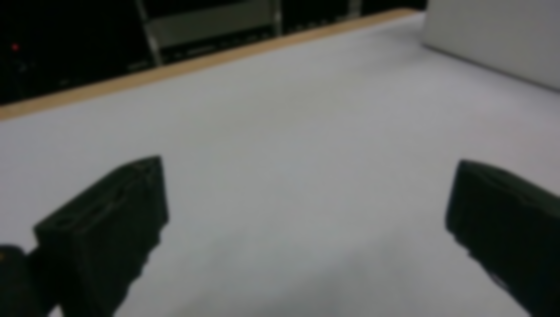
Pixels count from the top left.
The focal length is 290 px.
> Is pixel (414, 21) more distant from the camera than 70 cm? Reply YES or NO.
NO.
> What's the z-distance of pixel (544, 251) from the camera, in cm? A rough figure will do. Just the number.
6
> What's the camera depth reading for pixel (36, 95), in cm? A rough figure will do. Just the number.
134
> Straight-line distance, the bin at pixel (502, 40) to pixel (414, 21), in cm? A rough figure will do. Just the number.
21
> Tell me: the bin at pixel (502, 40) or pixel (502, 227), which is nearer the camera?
pixel (502, 227)
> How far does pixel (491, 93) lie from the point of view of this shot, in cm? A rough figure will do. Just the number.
31
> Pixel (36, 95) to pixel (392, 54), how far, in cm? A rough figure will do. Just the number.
161
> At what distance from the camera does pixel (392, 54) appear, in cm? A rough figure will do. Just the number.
40
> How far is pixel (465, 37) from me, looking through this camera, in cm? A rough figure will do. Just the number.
36
